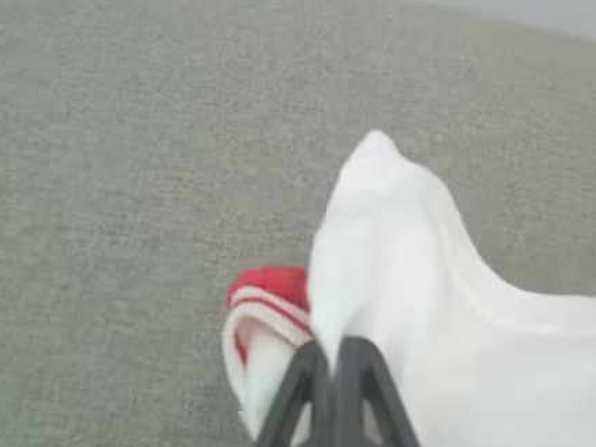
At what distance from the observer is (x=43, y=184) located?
227mm

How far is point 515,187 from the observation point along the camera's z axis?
259 mm

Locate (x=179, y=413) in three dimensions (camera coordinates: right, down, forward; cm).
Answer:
(-3.1, 5.0, 17.5)

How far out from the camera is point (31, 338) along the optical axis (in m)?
0.185

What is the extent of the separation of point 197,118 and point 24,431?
13.6 centimetres

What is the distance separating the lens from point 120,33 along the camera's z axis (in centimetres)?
30.2

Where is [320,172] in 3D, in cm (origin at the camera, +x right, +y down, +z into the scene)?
(0.9, -1.8, 24.9)

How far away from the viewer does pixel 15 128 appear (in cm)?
24.7

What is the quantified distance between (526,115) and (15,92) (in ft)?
0.677

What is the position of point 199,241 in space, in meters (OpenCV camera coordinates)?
(-0.030, 0.006, 0.218)

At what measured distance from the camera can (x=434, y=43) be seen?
1.113 ft

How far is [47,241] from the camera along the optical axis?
0.210m

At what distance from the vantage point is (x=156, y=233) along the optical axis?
0.715 ft

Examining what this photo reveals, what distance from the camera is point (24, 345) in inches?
7.23
